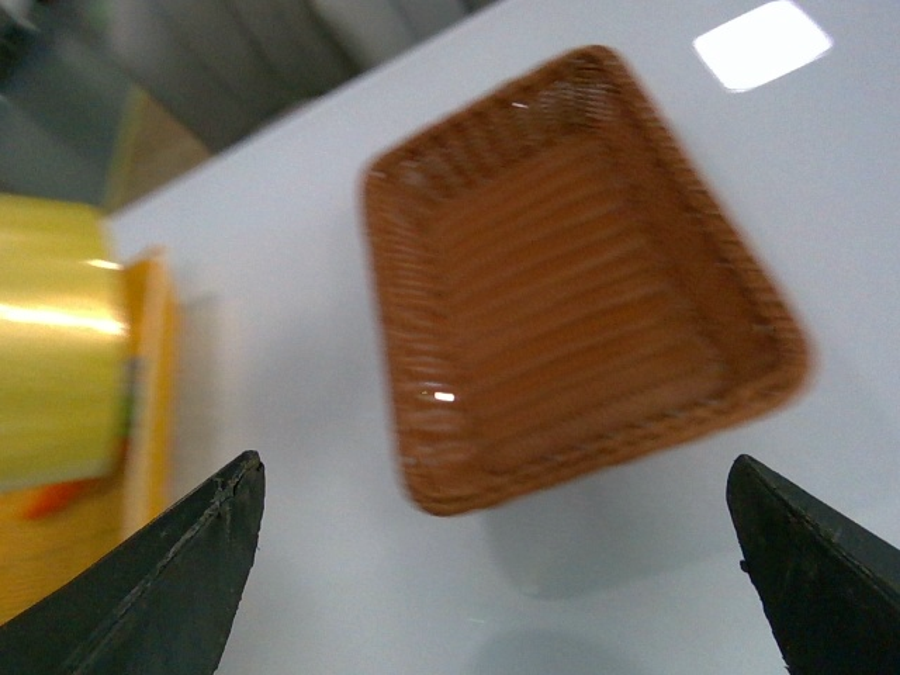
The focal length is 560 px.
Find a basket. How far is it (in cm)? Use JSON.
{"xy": [563, 296], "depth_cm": 42.1}
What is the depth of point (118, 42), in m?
1.09
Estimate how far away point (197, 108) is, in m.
1.24
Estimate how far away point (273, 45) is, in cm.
117.8
